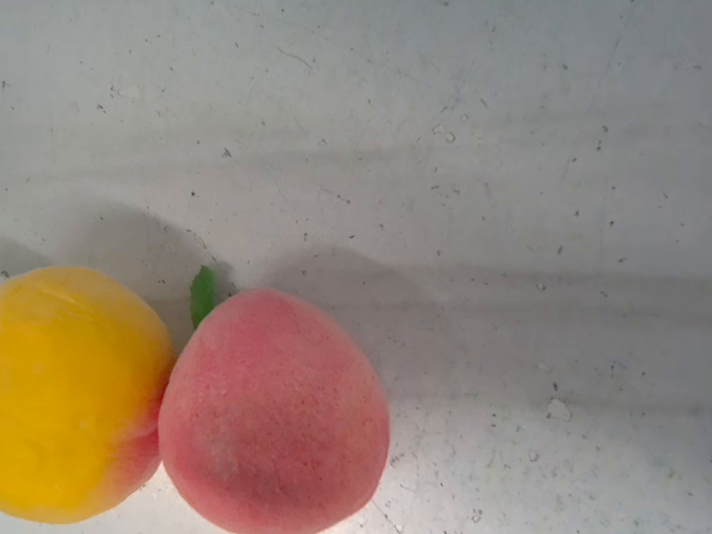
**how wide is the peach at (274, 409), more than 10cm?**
no

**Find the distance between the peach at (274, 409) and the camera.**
~14.0cm

